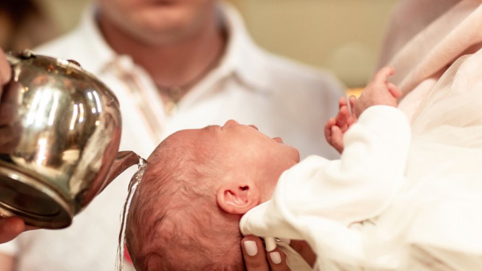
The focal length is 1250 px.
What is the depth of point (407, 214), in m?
0.81
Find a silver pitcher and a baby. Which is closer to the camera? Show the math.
Silver pitcher: pixel (47, 144), depth ~ 78.5 cm
Baby: pixel (214, 198), depth ~ 91.0 cm
Compare the depths: 78.5 < 91.0
Answer: silver pitcher
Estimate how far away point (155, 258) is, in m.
0.92
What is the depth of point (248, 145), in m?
0.93
